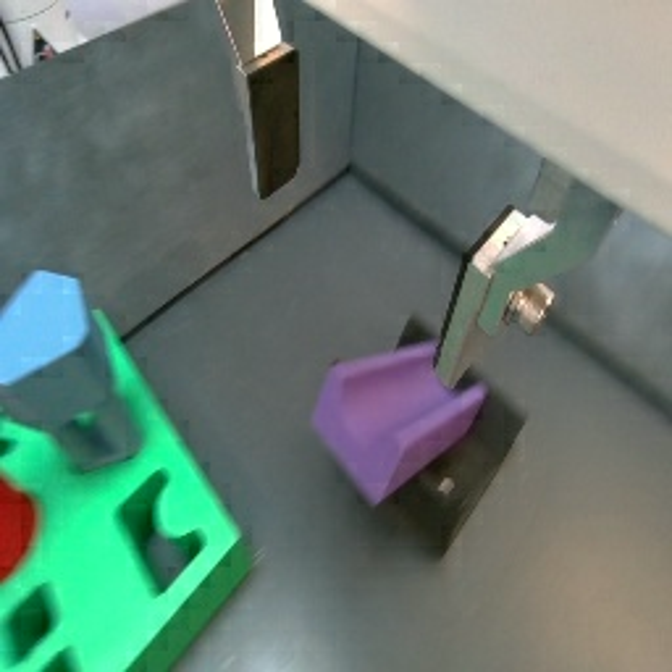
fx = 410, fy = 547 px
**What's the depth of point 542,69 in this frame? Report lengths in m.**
about 0.061 metres

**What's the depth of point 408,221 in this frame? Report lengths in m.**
about 0.508 metres

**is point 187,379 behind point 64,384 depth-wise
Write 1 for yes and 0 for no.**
1

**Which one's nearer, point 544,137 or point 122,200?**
point 544,137

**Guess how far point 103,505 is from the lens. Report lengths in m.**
about 0.293 metres

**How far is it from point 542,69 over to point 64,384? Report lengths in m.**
about 0.264 metres

